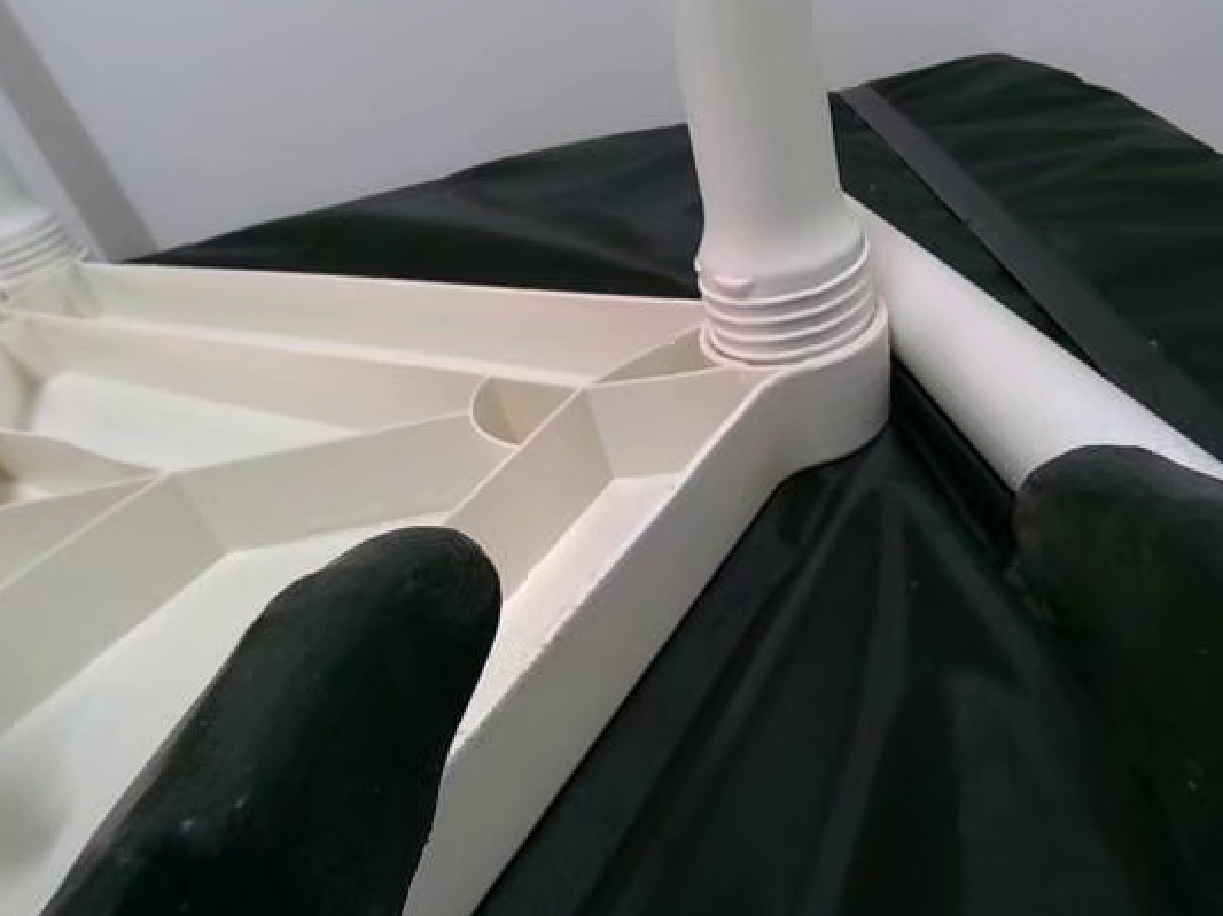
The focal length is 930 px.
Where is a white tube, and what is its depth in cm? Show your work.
Position in the image: (783, 281)
Edges: (692, 137), (828, 121)
Size in pixels = sqrt((828 - 692)**2 + (137 - 121)**2) = 137 px
Real size ~ 3.0 cm
Distance = focal length * real size / size in pixels = 930 * 3.0 / 137 = 20.4 cm
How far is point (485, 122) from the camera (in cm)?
53.1
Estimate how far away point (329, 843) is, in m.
0.06
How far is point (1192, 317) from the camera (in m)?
0.28
